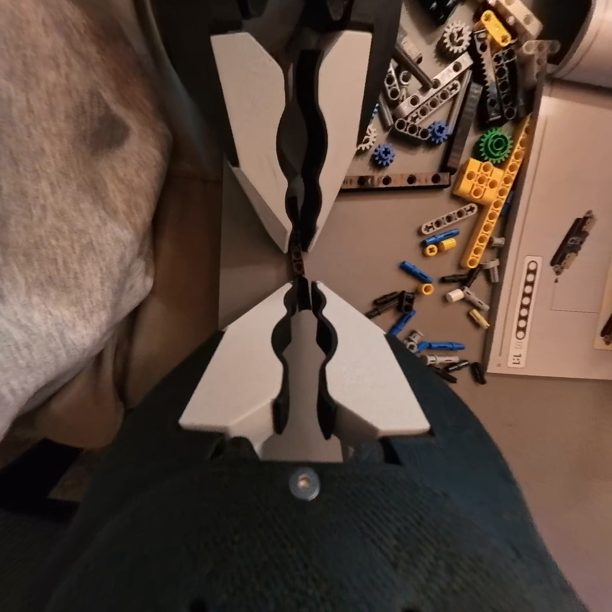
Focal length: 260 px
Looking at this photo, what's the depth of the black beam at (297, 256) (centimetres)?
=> Maybe 17.4 cm.
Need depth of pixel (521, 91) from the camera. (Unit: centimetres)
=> I'd estimate 16.5 cm.
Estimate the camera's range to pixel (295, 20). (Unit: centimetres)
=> That's 10.7 cm.
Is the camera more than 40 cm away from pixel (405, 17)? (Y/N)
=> N
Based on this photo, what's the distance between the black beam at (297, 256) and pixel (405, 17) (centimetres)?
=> I get 16.2 cm.
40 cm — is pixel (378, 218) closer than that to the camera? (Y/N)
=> Y
